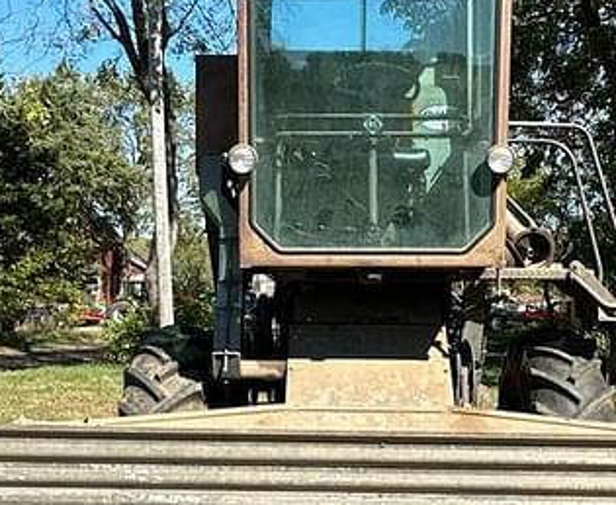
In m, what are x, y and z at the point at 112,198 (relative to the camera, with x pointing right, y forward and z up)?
(-5.47, 31.46, 1.48)

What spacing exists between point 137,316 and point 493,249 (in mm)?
15957

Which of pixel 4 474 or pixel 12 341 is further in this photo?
pixel 12 341

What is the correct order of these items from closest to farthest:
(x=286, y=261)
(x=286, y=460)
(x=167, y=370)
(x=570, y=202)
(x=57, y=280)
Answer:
(x=286, y=460), (x=286, y=261), (x=167, y=370), (x=570, y=202), (x=57, y=280)

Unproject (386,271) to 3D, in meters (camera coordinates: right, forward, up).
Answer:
(0.33, 4.56, -0.08)

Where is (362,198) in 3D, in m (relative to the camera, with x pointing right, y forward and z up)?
(0.23, 4.53, 0.22)

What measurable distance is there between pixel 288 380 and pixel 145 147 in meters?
37.4

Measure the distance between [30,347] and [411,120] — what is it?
22.5 m

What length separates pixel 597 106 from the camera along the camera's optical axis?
1663 centimetres

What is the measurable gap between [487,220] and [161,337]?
2135mm

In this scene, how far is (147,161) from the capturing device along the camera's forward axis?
4021cm

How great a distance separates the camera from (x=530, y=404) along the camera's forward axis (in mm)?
5407

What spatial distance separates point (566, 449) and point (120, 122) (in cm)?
4030

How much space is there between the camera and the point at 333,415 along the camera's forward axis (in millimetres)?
4584

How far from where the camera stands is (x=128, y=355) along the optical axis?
18.6 meters

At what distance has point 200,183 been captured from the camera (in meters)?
5.25

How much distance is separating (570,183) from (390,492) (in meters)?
15.7

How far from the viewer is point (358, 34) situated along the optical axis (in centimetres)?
452

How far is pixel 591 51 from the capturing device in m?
15.8

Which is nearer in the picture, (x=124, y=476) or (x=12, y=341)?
(x=124, y=476)

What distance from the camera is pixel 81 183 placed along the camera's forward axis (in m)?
27.4

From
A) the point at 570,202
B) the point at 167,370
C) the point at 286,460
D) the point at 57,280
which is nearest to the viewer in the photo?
the point at 286,460

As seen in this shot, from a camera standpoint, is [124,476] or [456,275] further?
[456,275]
